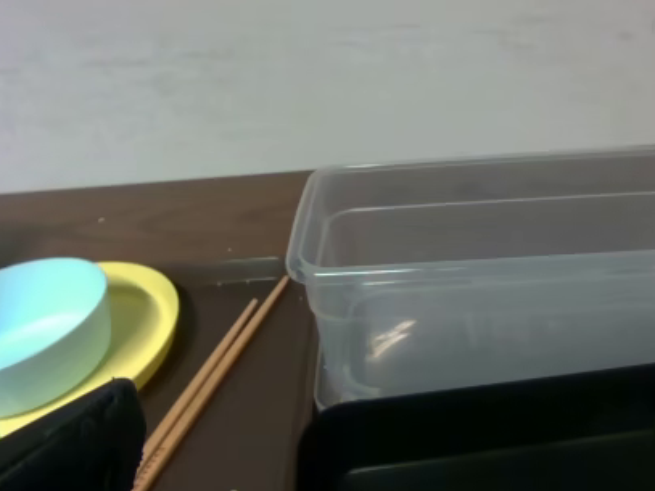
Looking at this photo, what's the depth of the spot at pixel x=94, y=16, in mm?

Approx. 542 mm.

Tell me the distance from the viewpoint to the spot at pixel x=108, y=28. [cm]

Approx. 54.7 cm.

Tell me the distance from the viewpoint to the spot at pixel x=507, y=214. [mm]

Approx. 347 mm.

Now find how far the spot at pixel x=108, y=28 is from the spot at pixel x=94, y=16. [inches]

Approx. 0.6 in.

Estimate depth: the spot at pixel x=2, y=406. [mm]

Approx. 316 mm.

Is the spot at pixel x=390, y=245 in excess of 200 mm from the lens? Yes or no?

Yes.

